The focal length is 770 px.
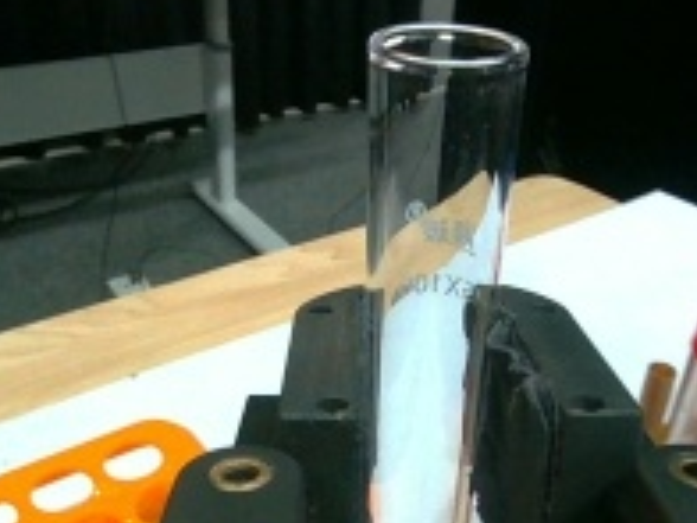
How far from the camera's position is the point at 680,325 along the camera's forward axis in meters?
0.408

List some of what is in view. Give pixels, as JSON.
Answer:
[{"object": "clear glass test tube", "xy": [435, 307]}]

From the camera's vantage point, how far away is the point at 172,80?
1740 millimetres

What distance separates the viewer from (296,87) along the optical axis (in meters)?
2.434

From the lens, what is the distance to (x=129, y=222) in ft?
6.066

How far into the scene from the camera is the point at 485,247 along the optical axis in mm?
70

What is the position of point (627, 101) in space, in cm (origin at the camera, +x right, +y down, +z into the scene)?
(44.4, -25.2, 124.9)

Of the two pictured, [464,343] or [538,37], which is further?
[538,37]

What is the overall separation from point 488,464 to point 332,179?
6.713 ft

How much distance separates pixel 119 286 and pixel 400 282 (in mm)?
1595

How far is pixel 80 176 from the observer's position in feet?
6.707

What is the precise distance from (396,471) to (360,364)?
0.015 metres

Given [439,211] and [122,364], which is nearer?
[439,211]

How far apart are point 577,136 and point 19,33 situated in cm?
127.1

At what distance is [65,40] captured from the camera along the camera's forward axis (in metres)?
1.887

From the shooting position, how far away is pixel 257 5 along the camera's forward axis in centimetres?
224.0

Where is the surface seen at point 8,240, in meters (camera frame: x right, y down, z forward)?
(-0.759, -0.045, 1.737)

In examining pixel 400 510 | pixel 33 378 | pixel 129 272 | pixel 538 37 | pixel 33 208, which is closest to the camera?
pixel 400 510
